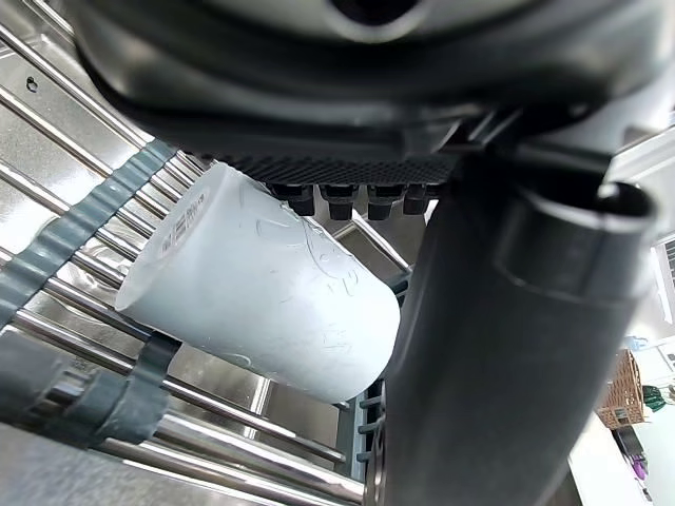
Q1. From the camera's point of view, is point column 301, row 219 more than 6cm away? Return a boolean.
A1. True

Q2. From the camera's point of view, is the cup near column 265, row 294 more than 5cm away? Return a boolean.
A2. True

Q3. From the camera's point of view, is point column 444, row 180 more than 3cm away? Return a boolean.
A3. True

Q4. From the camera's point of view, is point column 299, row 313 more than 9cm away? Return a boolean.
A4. True

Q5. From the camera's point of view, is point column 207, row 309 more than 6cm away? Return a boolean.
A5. True

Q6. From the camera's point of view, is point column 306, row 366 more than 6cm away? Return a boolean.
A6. True

